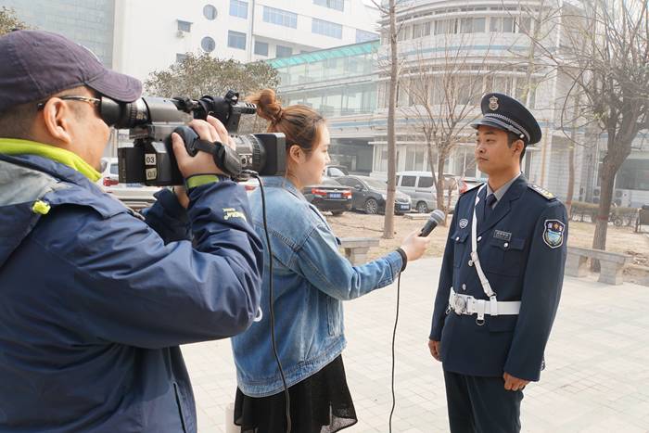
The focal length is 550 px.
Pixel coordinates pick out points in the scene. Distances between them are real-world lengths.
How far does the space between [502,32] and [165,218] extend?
28.7 meters

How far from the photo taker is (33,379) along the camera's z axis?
115 cm

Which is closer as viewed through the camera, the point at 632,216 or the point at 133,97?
the point at 133,97

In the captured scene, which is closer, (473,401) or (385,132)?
(473,401)

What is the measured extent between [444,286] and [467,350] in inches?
19.1

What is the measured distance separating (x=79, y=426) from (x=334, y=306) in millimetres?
1180

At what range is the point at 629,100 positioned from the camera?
30.7 ft

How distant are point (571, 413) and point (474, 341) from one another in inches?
77.6

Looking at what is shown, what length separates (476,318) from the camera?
2.51 meters

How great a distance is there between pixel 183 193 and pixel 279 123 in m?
0.75

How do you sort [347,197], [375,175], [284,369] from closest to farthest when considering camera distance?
[284,369] → [347,197] → [375,175]

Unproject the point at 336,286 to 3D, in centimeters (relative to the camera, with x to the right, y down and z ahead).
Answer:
(4, 26, 200)

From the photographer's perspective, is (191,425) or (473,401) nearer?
(191,425)

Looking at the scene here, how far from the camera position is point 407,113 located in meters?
25.6

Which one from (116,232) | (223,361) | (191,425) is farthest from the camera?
(223,361)

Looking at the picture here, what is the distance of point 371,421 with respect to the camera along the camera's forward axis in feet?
11.9

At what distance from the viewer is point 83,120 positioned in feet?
4.04

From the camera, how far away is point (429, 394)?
4117mm

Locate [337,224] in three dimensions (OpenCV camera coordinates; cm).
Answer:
(35, 23, 1515)

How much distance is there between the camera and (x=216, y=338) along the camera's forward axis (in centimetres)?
125

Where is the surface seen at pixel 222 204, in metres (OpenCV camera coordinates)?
(-0.25, -0.03, 1.32)

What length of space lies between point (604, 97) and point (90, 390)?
10300 mm

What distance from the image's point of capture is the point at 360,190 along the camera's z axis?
19.1 m
